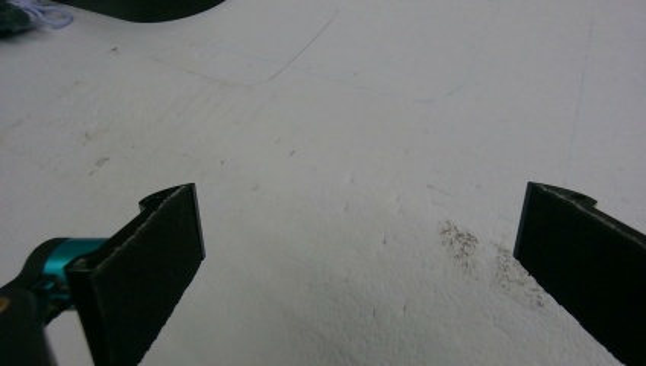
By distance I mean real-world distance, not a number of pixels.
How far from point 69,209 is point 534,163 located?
0.273 meters

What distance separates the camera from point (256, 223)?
0.179 m

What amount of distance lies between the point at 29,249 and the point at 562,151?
0.308m

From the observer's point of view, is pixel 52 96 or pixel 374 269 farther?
pixel 52 96

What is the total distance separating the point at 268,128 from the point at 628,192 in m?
0.207

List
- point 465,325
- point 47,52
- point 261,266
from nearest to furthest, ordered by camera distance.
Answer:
point 465,325, point 261,266, point 47,52

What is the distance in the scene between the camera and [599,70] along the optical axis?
0.231 metres

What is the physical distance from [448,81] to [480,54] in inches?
1.73

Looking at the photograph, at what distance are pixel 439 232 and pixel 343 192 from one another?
0.055m

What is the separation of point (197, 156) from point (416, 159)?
0.137 meters

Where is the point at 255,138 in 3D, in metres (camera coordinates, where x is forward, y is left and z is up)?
(0.218, 0.044, 0.030)

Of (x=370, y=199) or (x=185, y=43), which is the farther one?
(x=185, y=43)

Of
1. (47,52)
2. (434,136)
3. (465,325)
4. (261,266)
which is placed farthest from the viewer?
(47,52)

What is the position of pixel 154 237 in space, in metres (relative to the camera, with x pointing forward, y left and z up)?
(0.071, 0.036, -0.012)

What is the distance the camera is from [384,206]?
0.588 feet

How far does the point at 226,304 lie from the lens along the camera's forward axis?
0.508 ft

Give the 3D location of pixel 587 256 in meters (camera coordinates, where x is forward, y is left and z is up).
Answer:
(0.072, -0.058, -0.016)

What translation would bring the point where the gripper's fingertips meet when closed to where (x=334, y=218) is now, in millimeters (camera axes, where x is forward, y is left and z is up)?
(65, 3, -11)

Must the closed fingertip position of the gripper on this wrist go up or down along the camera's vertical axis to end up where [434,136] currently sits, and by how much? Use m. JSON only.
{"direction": "up", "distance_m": 0.038}

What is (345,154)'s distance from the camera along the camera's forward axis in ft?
0.665

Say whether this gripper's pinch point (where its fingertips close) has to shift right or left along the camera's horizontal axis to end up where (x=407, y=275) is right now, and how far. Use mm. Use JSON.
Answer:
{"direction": "right", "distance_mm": 31}

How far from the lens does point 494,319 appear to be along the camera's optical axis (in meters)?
0.142

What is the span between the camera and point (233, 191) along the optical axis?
19.3cm

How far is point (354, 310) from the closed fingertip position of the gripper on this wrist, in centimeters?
6.1

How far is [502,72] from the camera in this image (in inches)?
9.36

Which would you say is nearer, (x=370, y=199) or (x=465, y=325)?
(x=465, y=325)

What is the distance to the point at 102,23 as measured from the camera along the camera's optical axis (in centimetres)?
33.4
